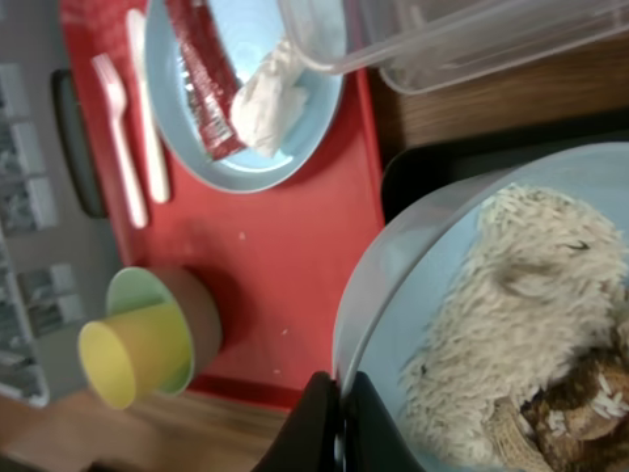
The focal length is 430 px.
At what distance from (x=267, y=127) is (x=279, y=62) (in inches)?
1.67

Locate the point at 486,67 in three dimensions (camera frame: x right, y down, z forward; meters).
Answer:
(0.090, -0.088, 0.216)

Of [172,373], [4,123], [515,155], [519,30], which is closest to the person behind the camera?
[519,30]

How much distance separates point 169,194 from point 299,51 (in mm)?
257

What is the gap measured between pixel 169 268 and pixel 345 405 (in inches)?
13.29

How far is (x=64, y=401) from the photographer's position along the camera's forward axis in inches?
24.69

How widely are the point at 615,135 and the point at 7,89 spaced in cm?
47.0

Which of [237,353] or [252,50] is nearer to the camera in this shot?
[252,50]

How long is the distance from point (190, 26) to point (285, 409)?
11.91 inches

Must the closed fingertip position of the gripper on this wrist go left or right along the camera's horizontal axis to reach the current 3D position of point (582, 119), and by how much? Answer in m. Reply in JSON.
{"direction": "right", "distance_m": 0.129}

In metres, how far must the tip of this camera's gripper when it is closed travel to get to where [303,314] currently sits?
0.240

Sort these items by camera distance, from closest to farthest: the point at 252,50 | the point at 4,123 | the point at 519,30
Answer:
the point at 519,30
the point at 252,50
the point at 4,123

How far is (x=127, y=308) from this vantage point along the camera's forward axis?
0.413 m

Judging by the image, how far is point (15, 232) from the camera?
391 millimetres

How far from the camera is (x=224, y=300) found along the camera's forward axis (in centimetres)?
38.2

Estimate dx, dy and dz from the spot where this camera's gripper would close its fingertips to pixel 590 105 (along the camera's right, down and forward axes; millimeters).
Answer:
(131, -99, 106)

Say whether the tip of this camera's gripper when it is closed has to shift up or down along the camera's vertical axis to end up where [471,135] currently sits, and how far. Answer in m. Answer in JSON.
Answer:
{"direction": "up", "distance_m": 0.091}

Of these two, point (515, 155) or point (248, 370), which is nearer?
point (515, 155)

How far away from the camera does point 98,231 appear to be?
0.447 metres

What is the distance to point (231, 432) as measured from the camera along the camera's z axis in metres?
0.423

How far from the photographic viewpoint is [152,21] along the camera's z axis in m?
0.332

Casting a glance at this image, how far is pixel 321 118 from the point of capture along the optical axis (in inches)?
10.64

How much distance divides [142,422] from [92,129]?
1.112 ft

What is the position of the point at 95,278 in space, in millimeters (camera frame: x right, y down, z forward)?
(-221, 43, 442)

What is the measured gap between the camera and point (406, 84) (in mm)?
246

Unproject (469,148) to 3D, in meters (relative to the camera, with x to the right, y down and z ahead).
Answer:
(0.089, -0.050, 0.237)
